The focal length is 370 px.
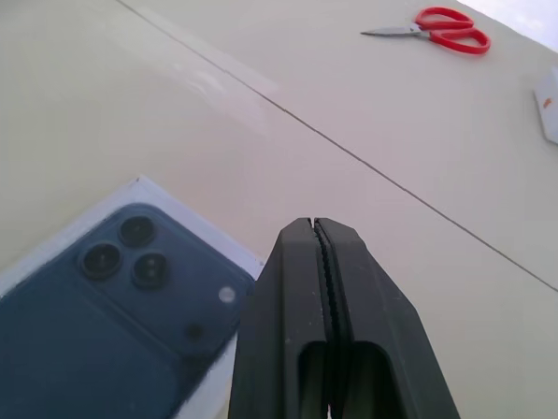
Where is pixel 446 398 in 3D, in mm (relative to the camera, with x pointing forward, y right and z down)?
(56, 25, 29)

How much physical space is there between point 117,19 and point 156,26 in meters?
0.029

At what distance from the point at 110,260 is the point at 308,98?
0.612 ft

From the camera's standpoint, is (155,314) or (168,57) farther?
(168,57)

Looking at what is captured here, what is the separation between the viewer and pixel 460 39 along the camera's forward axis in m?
0.397

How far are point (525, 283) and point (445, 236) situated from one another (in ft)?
0.180

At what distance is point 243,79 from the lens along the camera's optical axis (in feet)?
0.891

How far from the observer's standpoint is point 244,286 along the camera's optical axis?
0.522 feet

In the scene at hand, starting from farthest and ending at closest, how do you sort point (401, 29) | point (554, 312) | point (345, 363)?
point (401, 29) > point (554, 312) > point (345, 363)

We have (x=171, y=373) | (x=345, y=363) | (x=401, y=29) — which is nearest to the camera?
(x=345, y=363)

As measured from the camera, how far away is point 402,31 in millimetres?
372

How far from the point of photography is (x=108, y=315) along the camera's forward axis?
0.460 feet

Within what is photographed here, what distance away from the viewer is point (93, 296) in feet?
0.469

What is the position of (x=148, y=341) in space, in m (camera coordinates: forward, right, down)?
(0.138, -0.049, 0.050)

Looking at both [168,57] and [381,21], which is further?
[381,21]

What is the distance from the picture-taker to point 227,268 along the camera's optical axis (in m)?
0.162

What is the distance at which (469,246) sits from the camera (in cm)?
22.8

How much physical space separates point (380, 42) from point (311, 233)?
32.9 centimetres

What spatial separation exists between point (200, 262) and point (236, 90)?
0.149 m

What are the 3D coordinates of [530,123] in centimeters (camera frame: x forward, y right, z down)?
(32.9, 22.8, -7.8)

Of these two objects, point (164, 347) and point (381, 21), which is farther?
point (381, 21)

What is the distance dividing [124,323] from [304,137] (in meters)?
0.163

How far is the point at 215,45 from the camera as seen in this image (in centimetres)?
28.9
